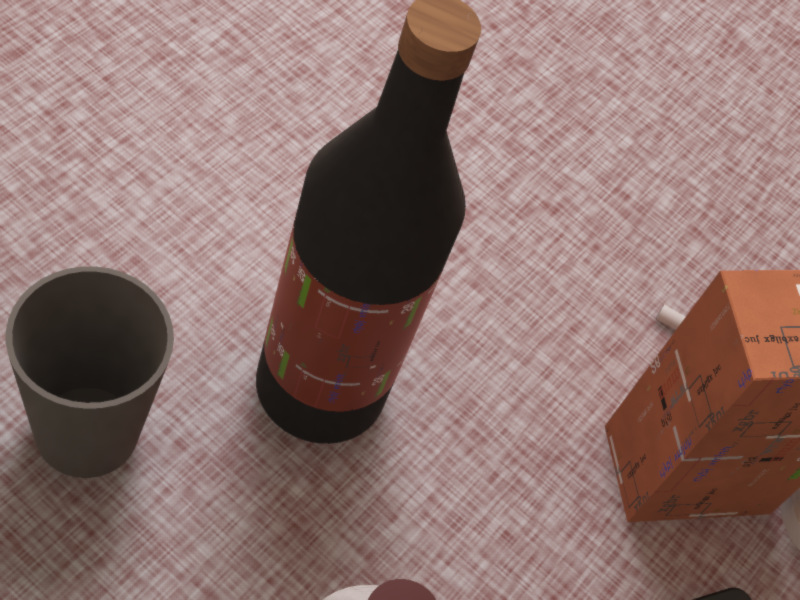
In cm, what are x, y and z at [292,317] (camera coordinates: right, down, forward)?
(-5.4, 0.9, 68.2)

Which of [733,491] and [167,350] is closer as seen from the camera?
[167,350]

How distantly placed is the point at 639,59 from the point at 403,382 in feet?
1.089

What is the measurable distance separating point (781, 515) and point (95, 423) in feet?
1.328

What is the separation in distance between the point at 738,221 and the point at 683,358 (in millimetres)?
239

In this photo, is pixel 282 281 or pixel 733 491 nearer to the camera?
pixel 282 281

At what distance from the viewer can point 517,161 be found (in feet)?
2.969

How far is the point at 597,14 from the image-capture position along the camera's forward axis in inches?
39.16

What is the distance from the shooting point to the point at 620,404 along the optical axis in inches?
30.98

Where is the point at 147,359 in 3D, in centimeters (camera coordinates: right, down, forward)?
(-13.0, 3.1, 70.2)

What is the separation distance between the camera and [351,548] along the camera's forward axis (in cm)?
73.7

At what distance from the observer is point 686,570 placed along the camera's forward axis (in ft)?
2.533

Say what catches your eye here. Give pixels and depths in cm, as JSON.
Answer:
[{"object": "box", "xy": [717, 407], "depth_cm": 67.3}]

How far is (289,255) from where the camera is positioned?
0.664 metres

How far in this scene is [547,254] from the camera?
87.0cm

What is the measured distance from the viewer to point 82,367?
0.734 meters

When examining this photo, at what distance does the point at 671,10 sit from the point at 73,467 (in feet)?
1.855

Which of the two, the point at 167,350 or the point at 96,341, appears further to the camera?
the point at 96,341
